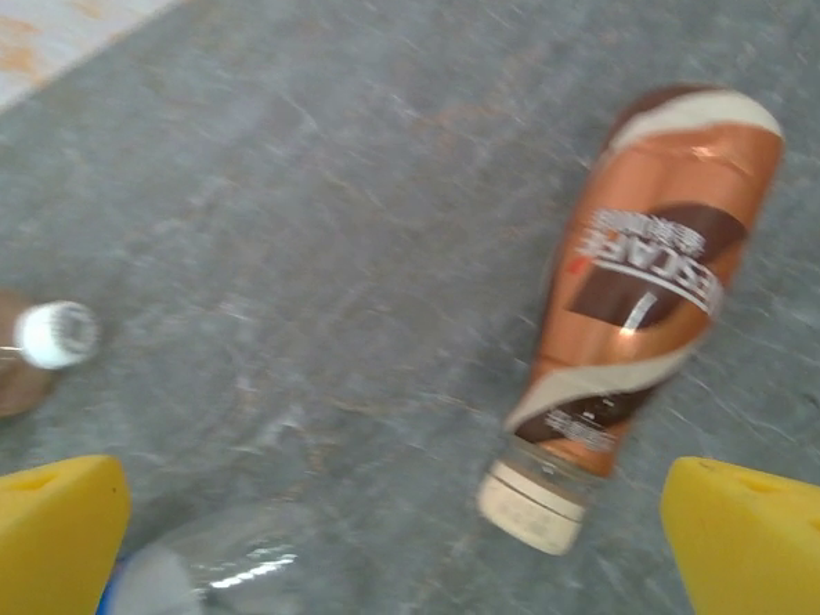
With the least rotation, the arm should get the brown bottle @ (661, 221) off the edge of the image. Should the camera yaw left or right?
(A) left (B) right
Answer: A
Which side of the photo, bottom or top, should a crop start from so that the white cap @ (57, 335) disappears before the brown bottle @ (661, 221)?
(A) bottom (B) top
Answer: A
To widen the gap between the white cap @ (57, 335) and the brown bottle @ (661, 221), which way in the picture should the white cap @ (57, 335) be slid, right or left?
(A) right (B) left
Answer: B
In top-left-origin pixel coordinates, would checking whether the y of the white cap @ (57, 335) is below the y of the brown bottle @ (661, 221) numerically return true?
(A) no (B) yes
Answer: A
